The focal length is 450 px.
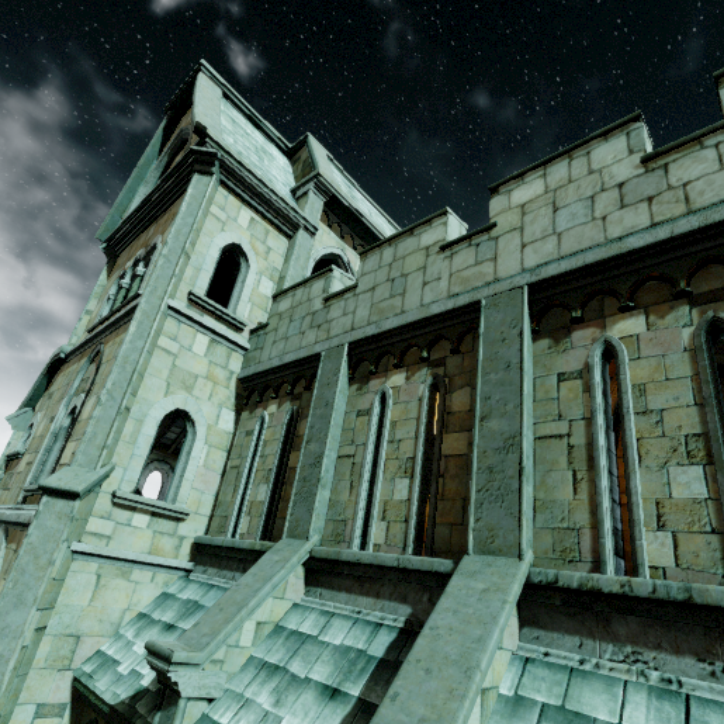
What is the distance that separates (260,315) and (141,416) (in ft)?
12.8

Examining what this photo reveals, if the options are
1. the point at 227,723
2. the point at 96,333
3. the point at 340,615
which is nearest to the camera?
the point at 227,723

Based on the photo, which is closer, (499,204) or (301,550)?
(301,550)

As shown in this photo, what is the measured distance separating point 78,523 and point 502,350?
7.15m

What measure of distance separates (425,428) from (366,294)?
10.1ft

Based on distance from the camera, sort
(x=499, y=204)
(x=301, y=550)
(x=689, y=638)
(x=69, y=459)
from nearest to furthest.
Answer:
(x=689, y=638)
(x=301, y=550)
(x=499, y=204)
(x=69, y=459)

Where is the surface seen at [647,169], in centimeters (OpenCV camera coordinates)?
(338, -227, 557)

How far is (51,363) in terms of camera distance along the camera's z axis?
1294cm

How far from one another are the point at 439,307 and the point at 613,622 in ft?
14.4

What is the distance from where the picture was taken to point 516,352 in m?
5.55

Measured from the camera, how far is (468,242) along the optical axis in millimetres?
7078

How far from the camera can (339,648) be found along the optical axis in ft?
16.5

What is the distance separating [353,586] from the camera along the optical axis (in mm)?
5815

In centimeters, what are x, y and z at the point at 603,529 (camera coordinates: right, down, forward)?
(229, 160, 424)

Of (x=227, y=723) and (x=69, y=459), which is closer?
(x=227, y=723)

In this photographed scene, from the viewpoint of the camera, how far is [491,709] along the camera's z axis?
369cm

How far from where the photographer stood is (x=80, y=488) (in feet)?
22.8

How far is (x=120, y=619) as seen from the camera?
7.43 metres

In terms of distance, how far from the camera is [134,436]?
27.2ft

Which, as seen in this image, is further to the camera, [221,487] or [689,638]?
[221,487]

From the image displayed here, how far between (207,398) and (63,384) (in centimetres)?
507

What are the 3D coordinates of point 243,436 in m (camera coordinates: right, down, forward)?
(-2.51, 1.59, 9.39)

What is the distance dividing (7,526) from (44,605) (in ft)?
9.59
